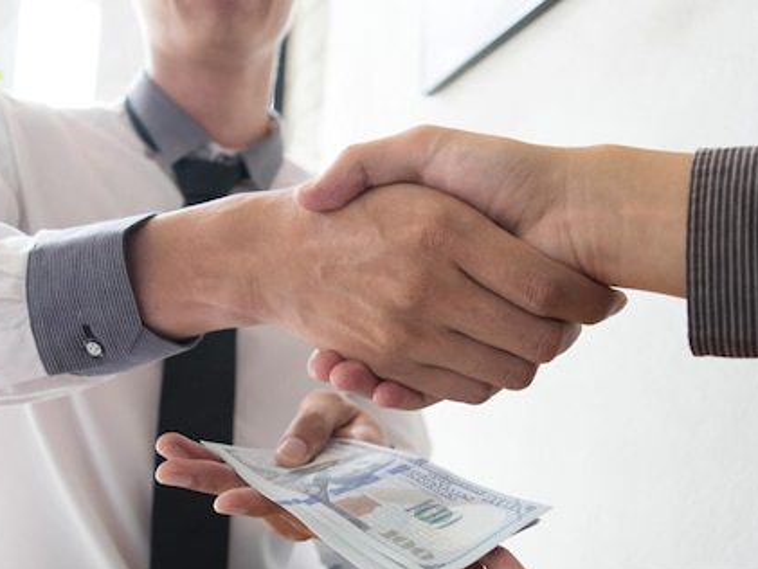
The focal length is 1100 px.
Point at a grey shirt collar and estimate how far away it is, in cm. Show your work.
Position in the image: (193, 137)
Edge pixels: (128, 105), (279, 168)
Apparent size = √((279 - 128)² + (168 - 105)²) = 164 px
True size ≈ 15.5 cm
Distance from the camera = focal length · true size / apparent size = 1100 · 15.5 / 164 = 104.0 cm
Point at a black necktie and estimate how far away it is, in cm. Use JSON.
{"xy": [198, 420], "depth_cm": 95.2}
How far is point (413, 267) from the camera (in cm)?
67.2
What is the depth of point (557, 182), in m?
0.661
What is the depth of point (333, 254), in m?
0.683
